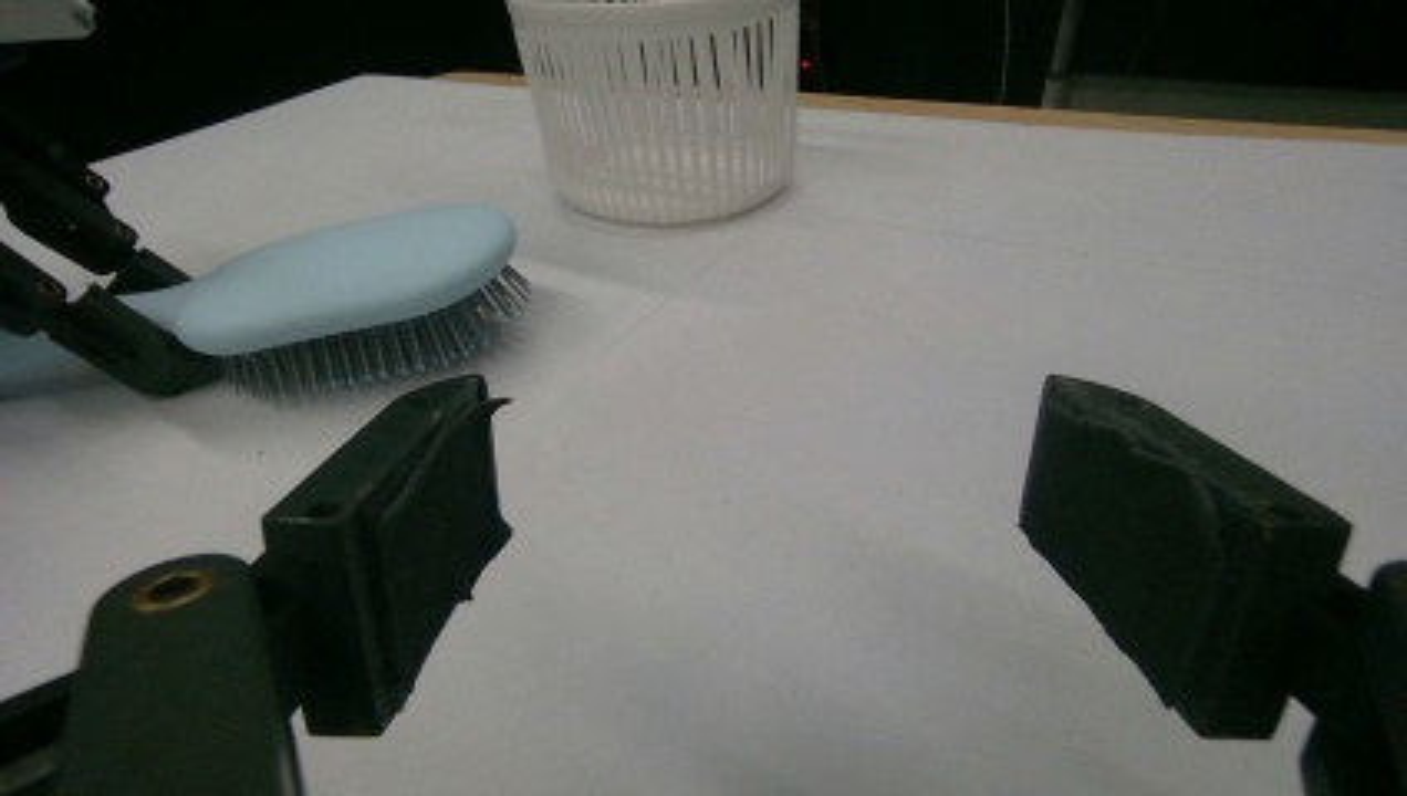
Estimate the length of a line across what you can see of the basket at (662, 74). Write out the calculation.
Physical span ≈ 11.8 cm
Edge pixels: (535, 111), (794, 111)
Span in pixels = 794 - 535 = 259 px
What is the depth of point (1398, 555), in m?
0.158
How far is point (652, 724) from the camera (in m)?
0.144
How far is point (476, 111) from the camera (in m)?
0.534
